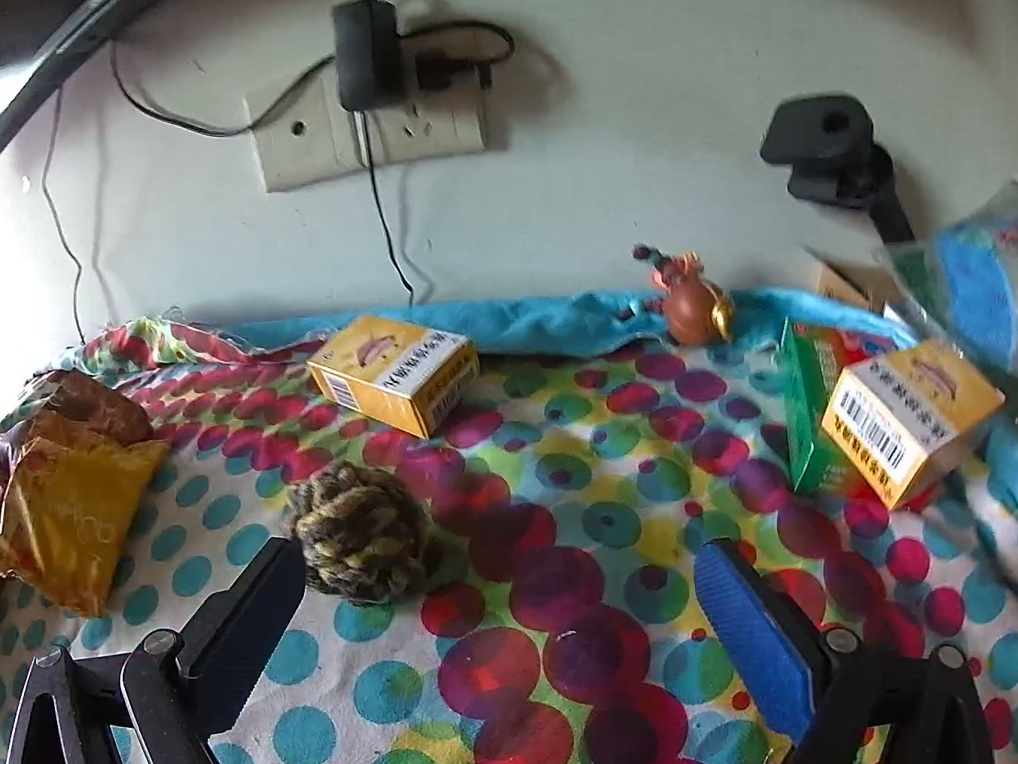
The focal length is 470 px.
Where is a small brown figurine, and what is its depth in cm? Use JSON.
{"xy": [695, 309], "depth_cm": 24.8}
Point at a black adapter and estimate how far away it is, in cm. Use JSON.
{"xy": [369, 68], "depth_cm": 20.0}
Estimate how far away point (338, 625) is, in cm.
15.8
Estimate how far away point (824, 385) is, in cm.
18.1
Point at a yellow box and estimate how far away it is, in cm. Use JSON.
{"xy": [402, 374], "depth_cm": 22.9}
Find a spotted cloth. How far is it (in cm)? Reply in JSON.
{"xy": [557, 713], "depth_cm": 12.4}
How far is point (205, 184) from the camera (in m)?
0.296
